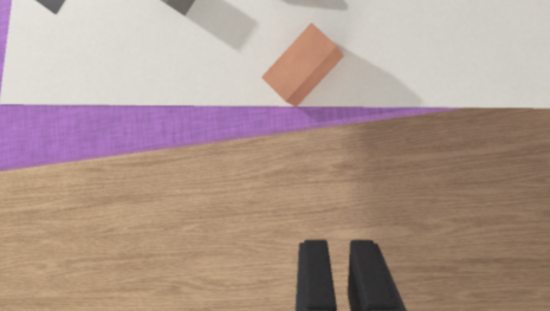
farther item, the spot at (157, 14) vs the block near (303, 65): spot at (157, 14)
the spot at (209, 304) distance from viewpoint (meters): 1.171
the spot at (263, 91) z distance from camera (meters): 0.435
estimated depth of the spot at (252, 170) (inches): 45.2
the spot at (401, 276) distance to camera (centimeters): 101.2
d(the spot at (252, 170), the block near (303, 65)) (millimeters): 777
